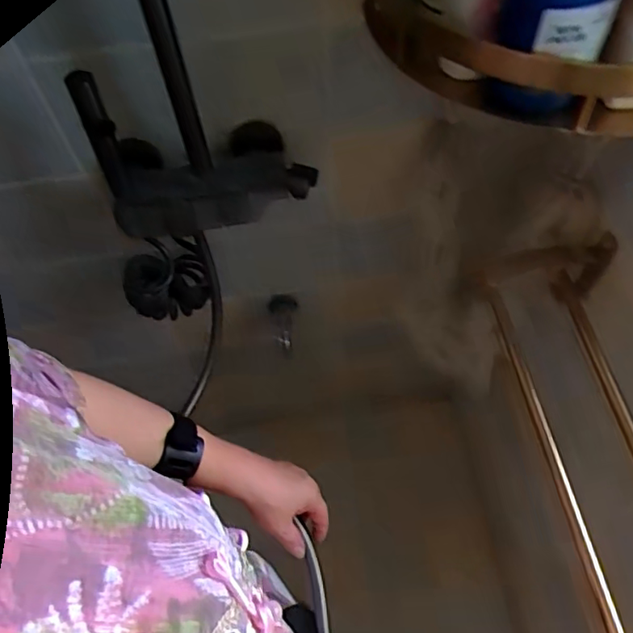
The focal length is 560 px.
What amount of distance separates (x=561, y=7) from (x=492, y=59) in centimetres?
5.6

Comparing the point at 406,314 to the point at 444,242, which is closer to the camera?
the point at 444,242

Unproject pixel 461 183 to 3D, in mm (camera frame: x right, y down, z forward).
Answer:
(189, -173, 733)

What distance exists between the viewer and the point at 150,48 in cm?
51.8

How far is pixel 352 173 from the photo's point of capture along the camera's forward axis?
759 millimetres

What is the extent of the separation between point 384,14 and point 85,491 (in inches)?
19.30

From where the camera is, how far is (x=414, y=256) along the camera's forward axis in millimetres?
849

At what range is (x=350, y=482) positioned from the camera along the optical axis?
123.1cm

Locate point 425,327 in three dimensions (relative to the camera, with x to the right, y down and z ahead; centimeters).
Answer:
(18.2, 1.8, 94.7)

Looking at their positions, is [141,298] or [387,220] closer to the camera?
[141,298]

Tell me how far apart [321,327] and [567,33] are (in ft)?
2.277

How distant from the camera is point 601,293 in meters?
0.654

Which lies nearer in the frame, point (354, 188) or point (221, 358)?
point (354, 188)

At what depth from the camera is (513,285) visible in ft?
2.367

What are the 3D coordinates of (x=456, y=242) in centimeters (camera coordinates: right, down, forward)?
(20.1, -10.6, 80.7)

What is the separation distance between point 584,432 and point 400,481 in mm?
525

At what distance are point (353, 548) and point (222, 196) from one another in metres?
0.855

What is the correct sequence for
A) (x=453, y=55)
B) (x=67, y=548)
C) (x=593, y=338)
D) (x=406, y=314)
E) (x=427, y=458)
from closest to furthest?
1. (x=67, y=548)
2. (x=453, y=55)
3. (x=593, y=338)
4. (x=406, y=314)
5. (x=427, y=458)

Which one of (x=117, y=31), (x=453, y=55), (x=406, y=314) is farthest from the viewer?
(x=406, y=314)

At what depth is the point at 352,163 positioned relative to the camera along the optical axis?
0.740 m

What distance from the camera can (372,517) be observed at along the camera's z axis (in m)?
1.192

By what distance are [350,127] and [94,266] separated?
403 millimetres

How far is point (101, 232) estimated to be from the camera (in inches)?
28.64
